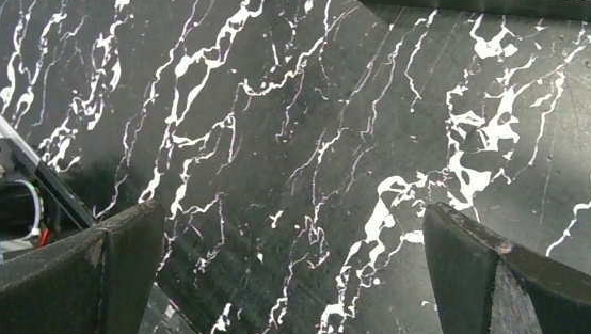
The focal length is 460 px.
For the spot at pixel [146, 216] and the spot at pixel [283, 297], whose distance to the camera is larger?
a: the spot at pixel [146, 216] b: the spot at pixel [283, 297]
b

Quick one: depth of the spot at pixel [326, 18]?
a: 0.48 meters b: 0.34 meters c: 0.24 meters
b

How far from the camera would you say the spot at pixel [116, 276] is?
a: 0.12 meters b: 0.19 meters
a

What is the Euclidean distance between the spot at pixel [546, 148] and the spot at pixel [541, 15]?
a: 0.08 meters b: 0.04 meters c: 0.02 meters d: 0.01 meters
a

